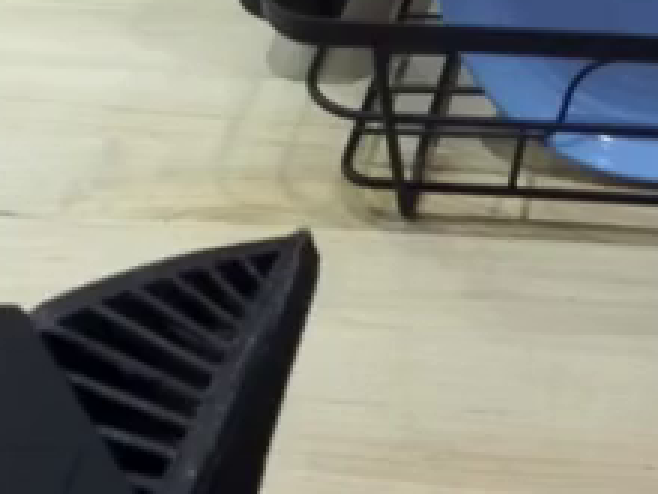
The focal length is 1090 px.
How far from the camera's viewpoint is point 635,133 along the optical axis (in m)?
0.380

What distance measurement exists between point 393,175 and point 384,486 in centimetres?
11.5

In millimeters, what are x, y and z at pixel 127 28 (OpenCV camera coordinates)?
(-92, -103, 530)

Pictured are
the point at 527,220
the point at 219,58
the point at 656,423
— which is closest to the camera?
the point at 656,423

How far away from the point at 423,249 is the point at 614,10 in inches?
4.47

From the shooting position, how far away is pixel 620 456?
0.331 metres

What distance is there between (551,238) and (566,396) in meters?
0.072

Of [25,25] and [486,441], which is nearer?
[486,441]

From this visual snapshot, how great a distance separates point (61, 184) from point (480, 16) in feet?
0.582

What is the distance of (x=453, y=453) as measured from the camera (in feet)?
1.119

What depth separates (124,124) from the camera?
47.7 cm

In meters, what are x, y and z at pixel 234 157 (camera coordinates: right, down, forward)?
(-0.036, -0.036, 0.453)

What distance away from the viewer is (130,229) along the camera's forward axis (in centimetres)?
43.2

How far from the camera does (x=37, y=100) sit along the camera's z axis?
496 mm

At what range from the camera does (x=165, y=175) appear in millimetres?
450

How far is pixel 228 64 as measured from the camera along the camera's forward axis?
499 millimetres

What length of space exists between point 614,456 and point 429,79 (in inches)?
7.97

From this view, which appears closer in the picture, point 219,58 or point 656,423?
point 656,423

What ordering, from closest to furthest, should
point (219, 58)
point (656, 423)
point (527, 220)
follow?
point (656, 423)
point (527, 220)
point (219, 58)

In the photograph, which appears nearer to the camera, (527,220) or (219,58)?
(527,220)

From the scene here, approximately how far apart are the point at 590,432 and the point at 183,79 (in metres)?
0.250

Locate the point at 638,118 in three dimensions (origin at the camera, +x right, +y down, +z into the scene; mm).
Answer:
(115, -48, 397)

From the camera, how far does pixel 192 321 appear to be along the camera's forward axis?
0.168 m
